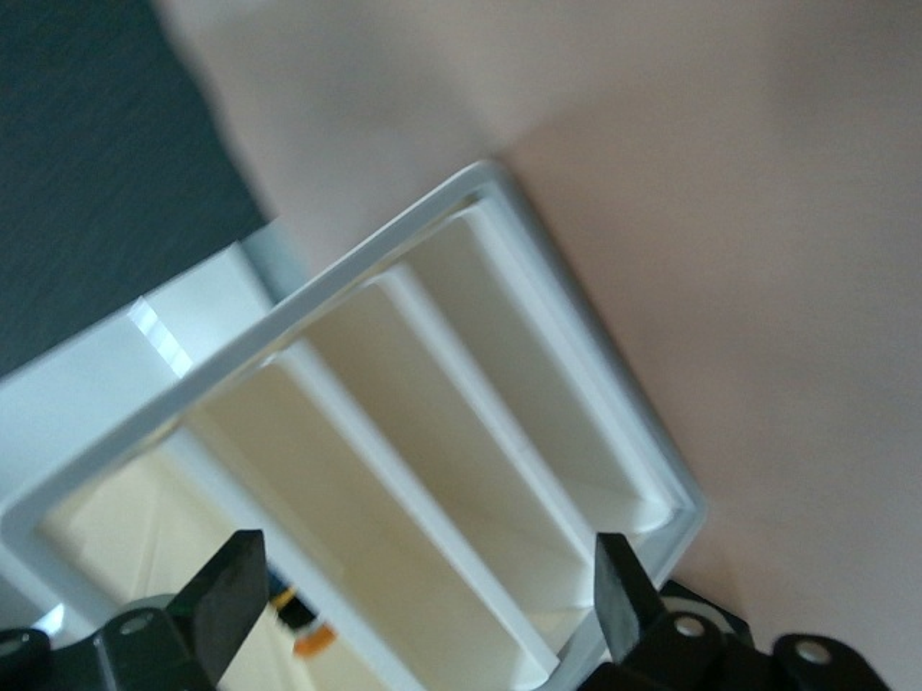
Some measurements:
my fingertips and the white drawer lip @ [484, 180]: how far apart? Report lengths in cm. Around 22.2cm to the white drawer lip @ [484, 180].
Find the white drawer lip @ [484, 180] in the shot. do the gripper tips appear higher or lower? The gripper tips are lower in the shot.
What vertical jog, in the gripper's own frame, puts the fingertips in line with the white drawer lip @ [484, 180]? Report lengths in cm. It's 14.5cm up.
